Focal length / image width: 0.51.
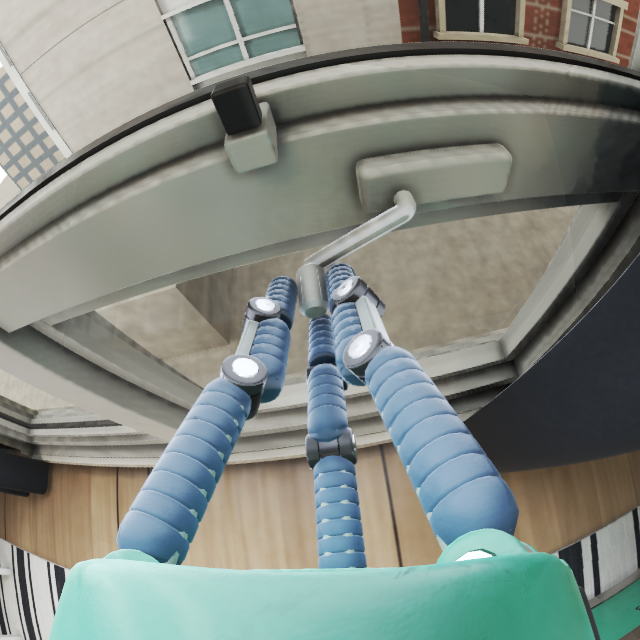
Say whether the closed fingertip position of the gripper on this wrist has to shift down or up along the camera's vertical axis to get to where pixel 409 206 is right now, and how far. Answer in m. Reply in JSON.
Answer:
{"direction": "up", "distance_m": 0.048}

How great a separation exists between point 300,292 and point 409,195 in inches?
2.92

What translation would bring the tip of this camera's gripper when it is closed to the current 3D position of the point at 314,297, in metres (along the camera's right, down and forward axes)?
(0.000, -0.005, -0.007)

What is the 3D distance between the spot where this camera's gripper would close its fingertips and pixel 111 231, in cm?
13.7

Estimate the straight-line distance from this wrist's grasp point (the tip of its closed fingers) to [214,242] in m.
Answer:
0.083

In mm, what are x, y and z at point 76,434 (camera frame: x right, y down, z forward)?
(-687, 323, 701)

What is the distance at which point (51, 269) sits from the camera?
0.601 ft

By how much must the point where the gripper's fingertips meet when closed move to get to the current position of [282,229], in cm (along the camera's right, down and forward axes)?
(-2.1, -5.0, 2.9)

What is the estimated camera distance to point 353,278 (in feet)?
0.434

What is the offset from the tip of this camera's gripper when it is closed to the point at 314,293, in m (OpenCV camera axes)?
(0.000, -0.007, -0.006)

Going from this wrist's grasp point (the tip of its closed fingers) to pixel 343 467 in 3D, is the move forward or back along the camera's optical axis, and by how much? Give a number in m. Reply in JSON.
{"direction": "back", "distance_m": 0.058}

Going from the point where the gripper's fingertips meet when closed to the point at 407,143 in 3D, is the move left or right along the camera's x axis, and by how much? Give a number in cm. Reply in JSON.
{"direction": "right", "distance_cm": 4.9}

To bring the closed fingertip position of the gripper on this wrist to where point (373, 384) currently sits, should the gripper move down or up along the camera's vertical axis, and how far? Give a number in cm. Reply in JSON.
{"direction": "down", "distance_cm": 2.3}

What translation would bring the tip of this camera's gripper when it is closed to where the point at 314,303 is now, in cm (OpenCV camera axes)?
(0.0, -0.2, -0.8)

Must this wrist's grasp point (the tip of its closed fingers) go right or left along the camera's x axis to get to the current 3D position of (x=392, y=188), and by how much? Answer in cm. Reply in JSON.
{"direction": "right", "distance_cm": 4.0}

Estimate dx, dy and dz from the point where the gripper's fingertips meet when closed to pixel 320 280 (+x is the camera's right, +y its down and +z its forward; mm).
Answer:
(3, -14, 0)

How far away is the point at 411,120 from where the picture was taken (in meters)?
0.139

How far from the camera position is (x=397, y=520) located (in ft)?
1.952
